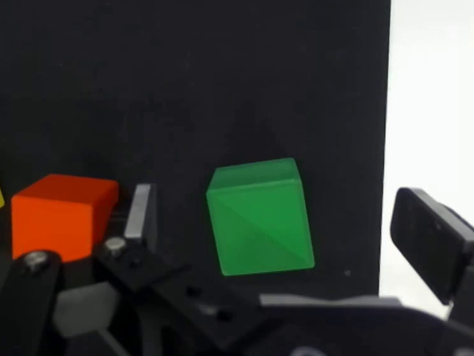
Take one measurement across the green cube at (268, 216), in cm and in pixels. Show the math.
Real span: about 4.9 cm
Endpoints: (212, 225), (306, 211)
Span in the image = sqrt((306 - 212)^2 + (225 - 211)^2) = 95 px
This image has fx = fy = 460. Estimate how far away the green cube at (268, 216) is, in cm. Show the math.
Distance from the camera = focal length * real span / span in the image = 460 * 4.9 / 95 = 23.7 cm
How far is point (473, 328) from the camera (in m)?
0.08
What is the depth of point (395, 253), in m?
0.29
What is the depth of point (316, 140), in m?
0.28
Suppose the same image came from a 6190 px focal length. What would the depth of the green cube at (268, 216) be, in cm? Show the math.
Distance from the camera = focal length * real span / span in the image = 6190 * 4.9 / 95 = 319.3 cm
